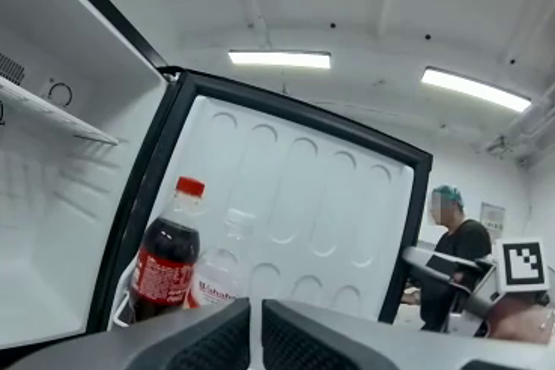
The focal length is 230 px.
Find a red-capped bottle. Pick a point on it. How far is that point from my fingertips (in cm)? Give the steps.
Where the fingertips would meet: at (270, 290), depth ~ 11.0 cm
Red-capped bottle: at (170, 242), depth ~ 21.2 cm
Ahead = object depth - fingertip depth = 21.2 - 11.0 = 10.2 cm
Right of the fingertips ~ -9.0 cm
Down from the fingertips ~ 0.2 cm
Straight-line distance = sqrt(ahead**2 + right**2 + down**2) = sqrt(10.2**2 + (-9.0)**2 + 0.2**2) = 13.6 cm
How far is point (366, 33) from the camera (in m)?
2.26
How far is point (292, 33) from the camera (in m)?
2.64
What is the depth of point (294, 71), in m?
3.26
